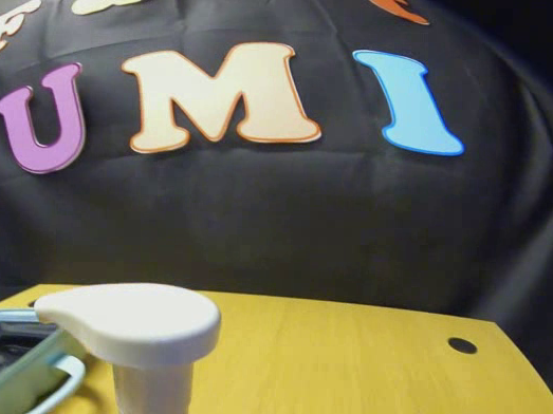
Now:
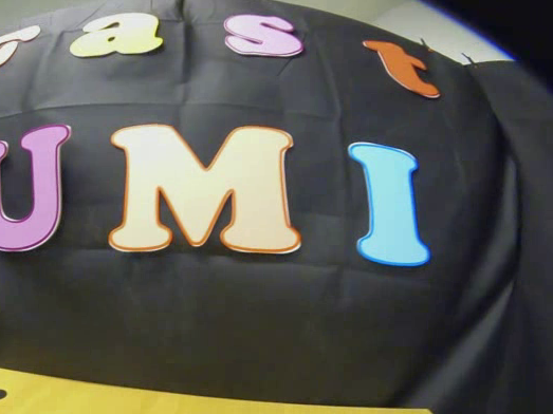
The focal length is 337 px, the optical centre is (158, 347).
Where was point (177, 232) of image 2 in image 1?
[194, 131]
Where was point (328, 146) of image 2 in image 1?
[331, 53]
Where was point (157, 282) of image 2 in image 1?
[182, 178]
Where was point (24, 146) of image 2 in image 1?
[45, 85]
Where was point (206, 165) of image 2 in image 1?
[213, 75]
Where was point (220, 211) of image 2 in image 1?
[233, 110]
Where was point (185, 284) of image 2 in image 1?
[209, 176]
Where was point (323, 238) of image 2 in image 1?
[344, 128]
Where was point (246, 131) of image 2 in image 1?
[247, 46]
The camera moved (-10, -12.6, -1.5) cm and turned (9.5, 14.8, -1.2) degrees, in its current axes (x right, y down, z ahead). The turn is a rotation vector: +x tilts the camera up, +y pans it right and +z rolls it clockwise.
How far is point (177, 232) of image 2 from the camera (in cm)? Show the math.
In image 1: (194, 131)
Lens distortion: too large to triangulate
Depth by eye ≈ 60.4 cm
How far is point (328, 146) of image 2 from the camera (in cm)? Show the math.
In image 1: (331, 53)
Lens distortion: too large to triangulate
Depth by eye ≈ 50.8 cm
